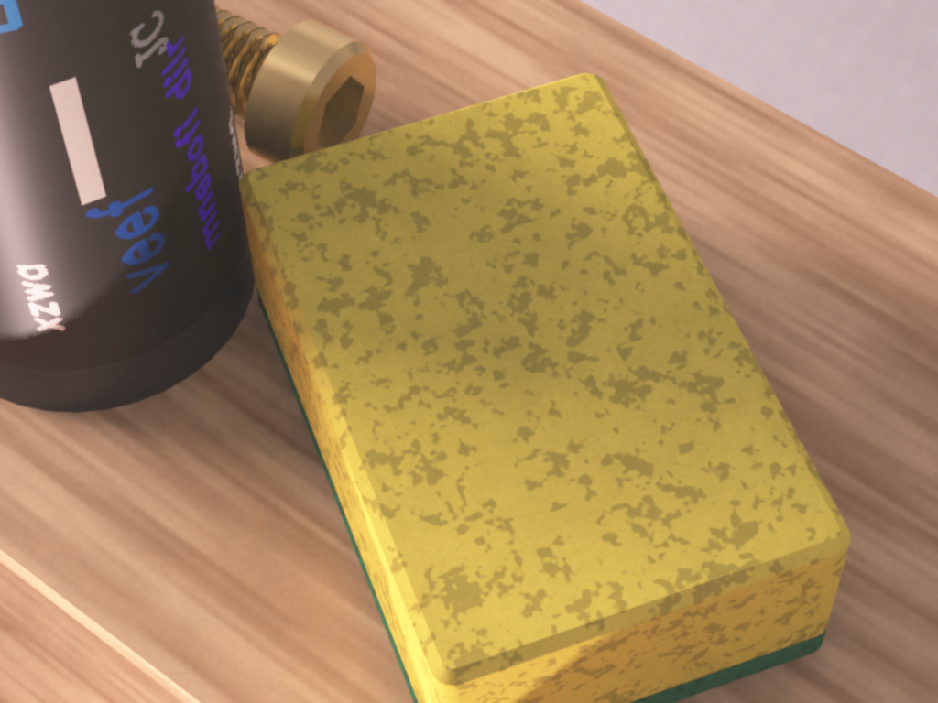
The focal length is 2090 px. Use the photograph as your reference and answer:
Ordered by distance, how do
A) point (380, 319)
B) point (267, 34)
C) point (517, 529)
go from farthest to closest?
point (267, 34) → point (380, 319) → point (517, 529)

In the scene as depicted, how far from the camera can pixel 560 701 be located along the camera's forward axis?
14.03 inches

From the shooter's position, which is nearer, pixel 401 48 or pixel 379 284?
pixel 379 284

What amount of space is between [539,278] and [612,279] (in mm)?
13

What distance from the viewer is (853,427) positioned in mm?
408

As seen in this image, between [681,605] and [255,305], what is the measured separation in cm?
12.6

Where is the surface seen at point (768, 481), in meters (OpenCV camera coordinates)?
(0.051, 0.022, 0.355)

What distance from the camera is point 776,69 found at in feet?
6.70

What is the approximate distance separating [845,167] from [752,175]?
2.0cm

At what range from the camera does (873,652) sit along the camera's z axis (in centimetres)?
38.1

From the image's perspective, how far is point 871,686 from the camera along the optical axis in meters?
0.38

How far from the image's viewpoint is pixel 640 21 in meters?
2.08

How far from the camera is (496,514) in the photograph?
0.35 m

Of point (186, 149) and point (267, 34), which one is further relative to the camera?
point (267, 34)

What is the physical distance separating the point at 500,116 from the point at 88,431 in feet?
0.33

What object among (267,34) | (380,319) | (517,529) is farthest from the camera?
(267,34)

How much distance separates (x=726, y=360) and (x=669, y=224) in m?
0.03

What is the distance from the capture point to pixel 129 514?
1.312ft

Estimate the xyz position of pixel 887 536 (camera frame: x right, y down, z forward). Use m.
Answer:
(0.079, 0.035, 0.394)

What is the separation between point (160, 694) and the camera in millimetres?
659

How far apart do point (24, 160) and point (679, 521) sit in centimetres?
12.5

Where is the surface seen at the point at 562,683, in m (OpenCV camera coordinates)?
(0.016, 0.056, 0.351)
